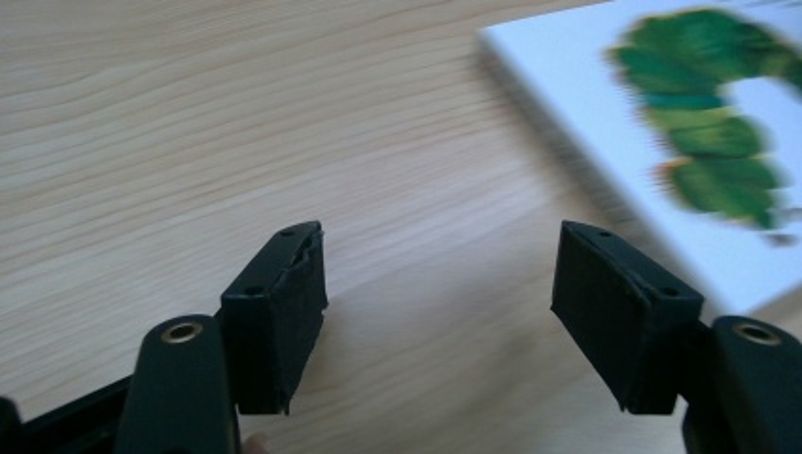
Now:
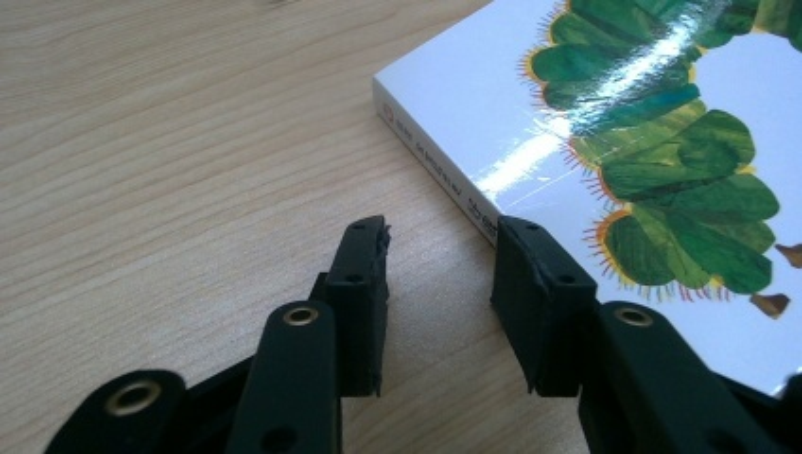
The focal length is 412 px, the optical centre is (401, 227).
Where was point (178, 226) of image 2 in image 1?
[284, 164]
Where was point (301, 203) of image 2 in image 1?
[393, 153]
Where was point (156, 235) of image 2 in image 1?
[264, 171]
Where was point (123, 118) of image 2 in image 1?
[217, 68]
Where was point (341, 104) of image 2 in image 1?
[417, 72]
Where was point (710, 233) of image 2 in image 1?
[745, 192]
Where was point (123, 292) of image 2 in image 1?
[242, 216]
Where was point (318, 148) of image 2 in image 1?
[402, 108]
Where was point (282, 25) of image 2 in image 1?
out of view
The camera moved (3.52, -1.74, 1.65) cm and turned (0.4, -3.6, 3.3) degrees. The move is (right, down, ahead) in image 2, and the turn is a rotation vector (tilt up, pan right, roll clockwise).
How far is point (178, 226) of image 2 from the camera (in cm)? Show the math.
Match in image 1: (284, 164)
Lens distortion: small
Corrected for the turn = (284, 164) rotated by (-0.4, 3.6, -3.3) degrees = (308, 174)
Disparity in x = 308 − 178 = 130 px
Pixels from centre = 308 − 401 = -93 px
Depth = (focal length × move right − pixels from centre × move ahead) ÷ disparity = (412 × 3.52 − (-93) × 1.65) ÷ 130 = (1450.24 − (-153.45)) ÷ 130 = 1603.69 ÷ 130 = 12.3 cm
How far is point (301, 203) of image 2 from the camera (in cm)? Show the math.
Match in image 1: (393, 153)
Lens distortion: small
Corrected for the turn = (393, 153) rotated by (-0.4, 3.6, -3.3) degrees = (415, 156)
Disparity in x = 415 − 301 = 114 px
Pixels from centre = 415 − 401 = 14 px
Depth = (focal length × move right − pixels from centre × move ahead) ÷ disparity = (412 × 3.52 − 14 × 1.65) ÷ 114 = (1450.24 − 23.1) ÷ 114 = 1427.14 ÷ 114 = 12.5 cm
